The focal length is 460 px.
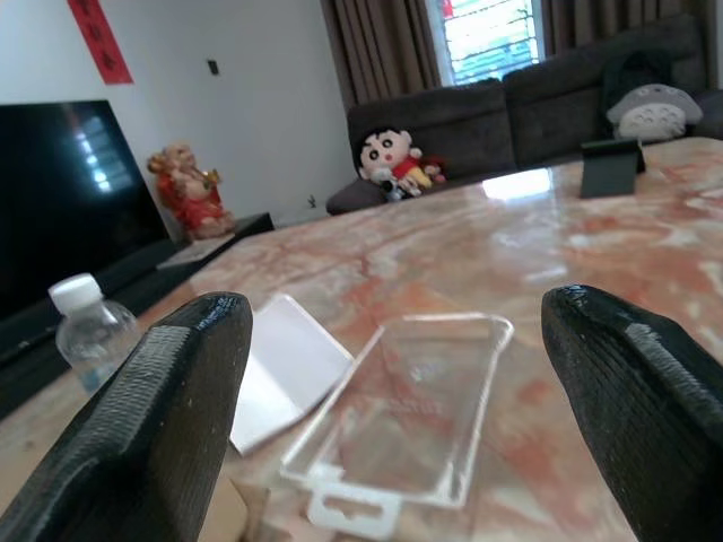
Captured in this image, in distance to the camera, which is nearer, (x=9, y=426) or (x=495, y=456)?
(x=495, y=456)

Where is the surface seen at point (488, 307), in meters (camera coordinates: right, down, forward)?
(0.106, 0.034, 0.392)

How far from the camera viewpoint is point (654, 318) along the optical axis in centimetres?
7.2

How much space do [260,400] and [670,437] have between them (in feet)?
0.951

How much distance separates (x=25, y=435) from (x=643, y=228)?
0.621 m

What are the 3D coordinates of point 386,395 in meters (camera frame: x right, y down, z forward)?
(0.015, 0.088, 0.316)

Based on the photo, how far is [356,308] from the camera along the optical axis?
47.1cm

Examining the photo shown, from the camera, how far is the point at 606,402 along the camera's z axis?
0.248ft

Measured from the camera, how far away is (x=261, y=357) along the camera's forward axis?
340 mm

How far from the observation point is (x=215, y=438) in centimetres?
7.7

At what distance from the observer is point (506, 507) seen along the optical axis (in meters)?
0.213

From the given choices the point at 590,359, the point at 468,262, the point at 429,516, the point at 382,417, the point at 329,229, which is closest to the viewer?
the point at 590,359

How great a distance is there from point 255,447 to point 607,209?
46.0 centimetres

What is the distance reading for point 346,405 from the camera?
1.042ft

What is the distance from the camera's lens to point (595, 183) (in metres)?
0.582

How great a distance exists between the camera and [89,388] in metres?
0.317

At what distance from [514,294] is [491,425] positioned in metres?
0.163

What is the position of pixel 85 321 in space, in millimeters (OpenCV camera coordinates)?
(-189, 36, 309)

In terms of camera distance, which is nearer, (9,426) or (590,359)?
(590,359)

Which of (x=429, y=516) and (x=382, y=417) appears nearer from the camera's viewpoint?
(x=429, y=516)

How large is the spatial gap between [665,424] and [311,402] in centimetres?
28.0

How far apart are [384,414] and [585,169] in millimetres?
467

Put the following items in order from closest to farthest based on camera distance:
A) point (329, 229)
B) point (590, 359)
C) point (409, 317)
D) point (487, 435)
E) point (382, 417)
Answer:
point (590, 359) → point (487, 435) → point (382, 417) → point (409, 317) → point (329, 229)
